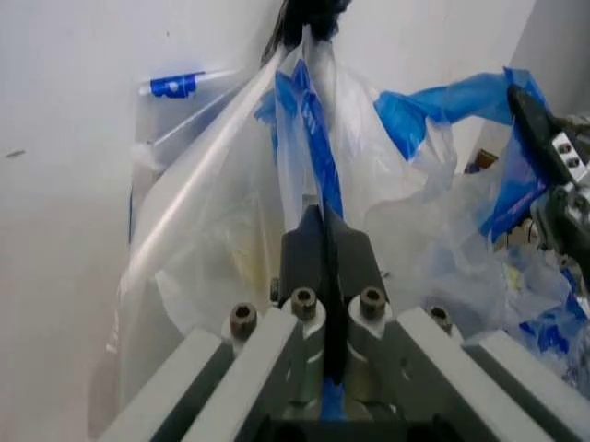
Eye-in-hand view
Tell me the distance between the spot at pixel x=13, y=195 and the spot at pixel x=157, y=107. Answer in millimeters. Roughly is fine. 133
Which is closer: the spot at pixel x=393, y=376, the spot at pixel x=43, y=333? spot at pixel x=393, y=376
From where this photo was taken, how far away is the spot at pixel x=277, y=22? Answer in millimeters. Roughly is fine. 314
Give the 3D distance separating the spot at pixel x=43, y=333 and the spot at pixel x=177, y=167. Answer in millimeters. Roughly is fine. 200
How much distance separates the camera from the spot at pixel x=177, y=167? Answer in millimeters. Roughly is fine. 289
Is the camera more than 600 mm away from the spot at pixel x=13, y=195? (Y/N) N
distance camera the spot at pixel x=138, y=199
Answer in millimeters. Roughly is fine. 310
